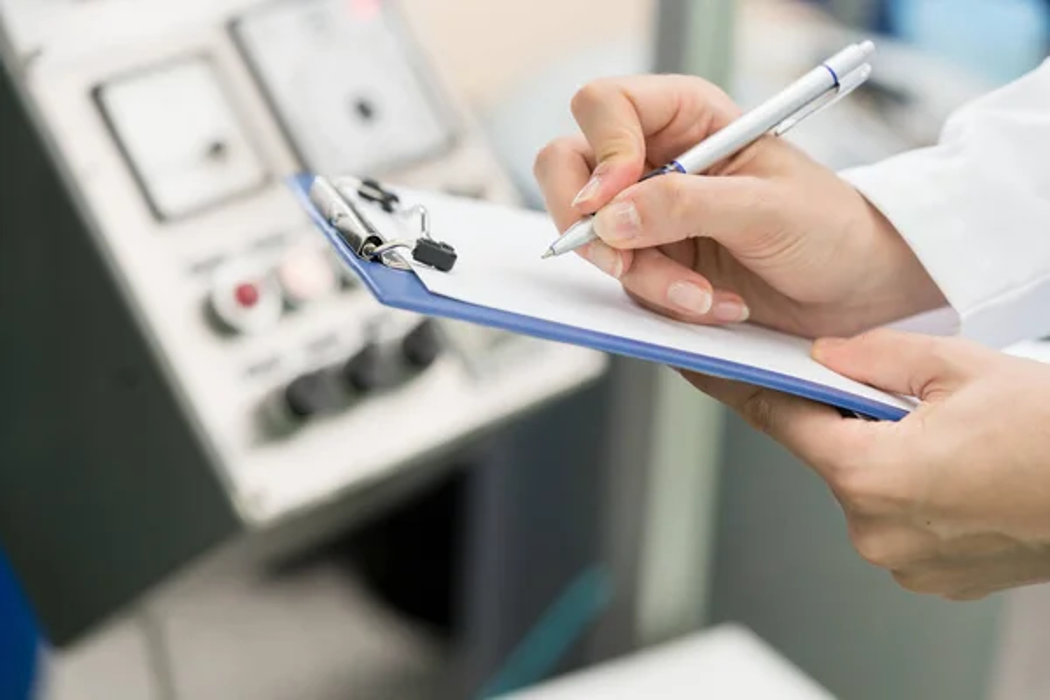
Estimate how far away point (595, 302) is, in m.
0.85
